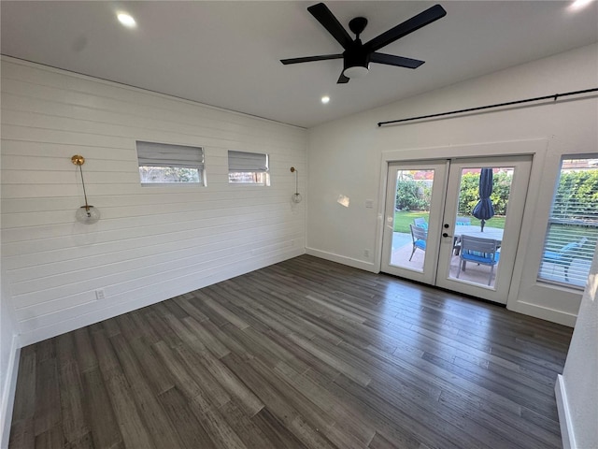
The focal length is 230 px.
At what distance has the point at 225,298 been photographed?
3.35 meters

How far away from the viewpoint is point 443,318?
2.84 m

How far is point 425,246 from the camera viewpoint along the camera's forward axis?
373 centimetres

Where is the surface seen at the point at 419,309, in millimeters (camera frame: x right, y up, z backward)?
(1582, -1114, -3039)

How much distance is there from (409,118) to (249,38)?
102 inches

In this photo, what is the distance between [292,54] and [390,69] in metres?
1.16

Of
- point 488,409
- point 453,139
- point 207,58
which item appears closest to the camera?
point 488,409

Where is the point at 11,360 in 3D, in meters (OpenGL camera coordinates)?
(-2.52, -1.19, -2.03)

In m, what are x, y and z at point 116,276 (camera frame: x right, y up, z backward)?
(-2.28, -0.65, -2.88)

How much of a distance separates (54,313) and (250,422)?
2520 mm

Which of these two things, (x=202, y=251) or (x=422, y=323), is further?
(x=202, y=251)

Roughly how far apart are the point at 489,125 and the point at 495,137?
18 cm

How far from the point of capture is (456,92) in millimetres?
3107

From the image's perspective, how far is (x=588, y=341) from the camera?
1.49 m

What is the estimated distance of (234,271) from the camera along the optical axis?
412 centimetres

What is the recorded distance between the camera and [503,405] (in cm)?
174

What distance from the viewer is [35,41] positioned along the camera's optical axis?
1933mm

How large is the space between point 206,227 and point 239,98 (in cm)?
198

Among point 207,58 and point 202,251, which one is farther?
point 202,251

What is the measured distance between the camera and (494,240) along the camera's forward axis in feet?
10.2

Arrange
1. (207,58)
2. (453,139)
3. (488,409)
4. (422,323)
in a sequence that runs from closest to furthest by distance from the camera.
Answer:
(488,409), (207,58), (422,323), (453,139)

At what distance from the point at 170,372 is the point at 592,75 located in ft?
16.3

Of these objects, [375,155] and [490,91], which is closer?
[490,91]
